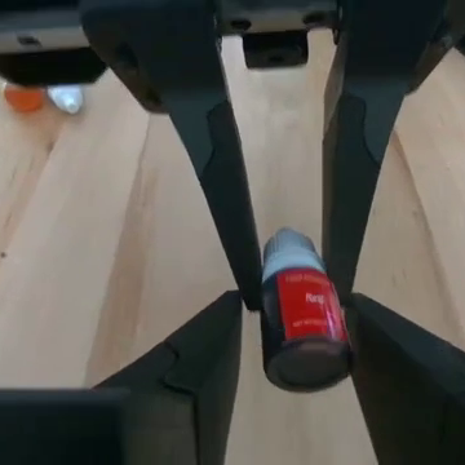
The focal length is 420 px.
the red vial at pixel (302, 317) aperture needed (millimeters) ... 18
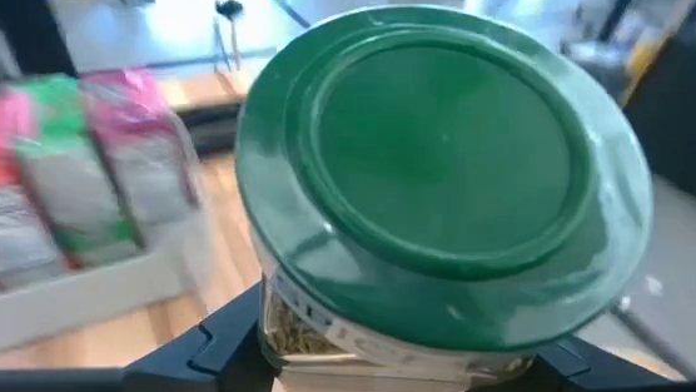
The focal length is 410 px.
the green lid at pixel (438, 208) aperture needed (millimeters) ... 59
